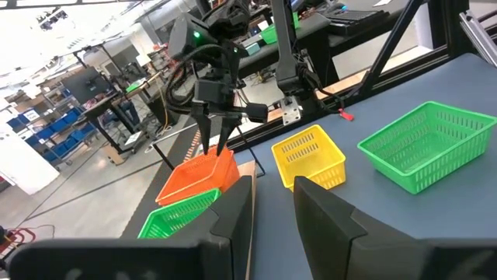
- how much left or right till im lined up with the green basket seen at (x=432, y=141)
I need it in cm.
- right 30.4 cm
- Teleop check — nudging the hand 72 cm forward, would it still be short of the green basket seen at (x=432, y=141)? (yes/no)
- no
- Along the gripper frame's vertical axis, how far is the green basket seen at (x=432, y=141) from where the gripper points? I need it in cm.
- down 9.0 cm
